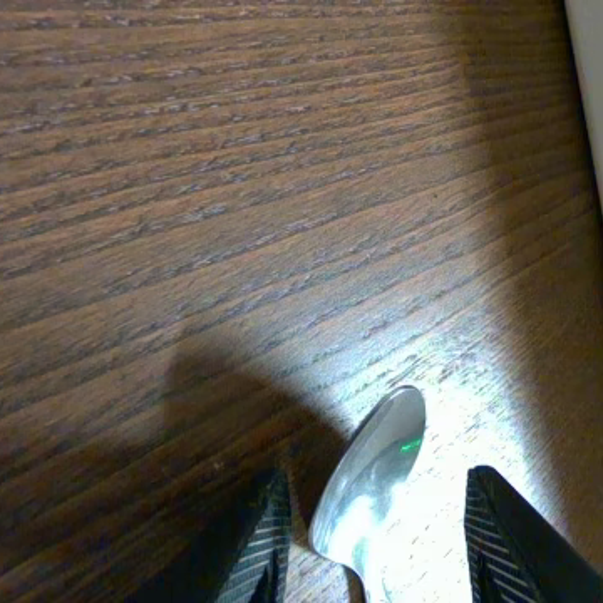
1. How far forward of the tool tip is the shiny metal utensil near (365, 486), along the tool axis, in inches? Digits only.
0.4
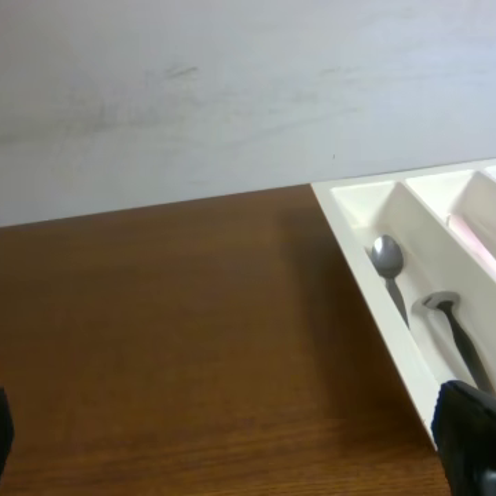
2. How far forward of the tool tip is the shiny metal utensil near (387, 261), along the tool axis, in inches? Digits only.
11.9
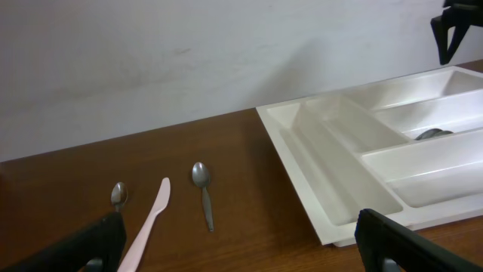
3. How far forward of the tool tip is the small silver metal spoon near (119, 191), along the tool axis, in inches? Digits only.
9.7
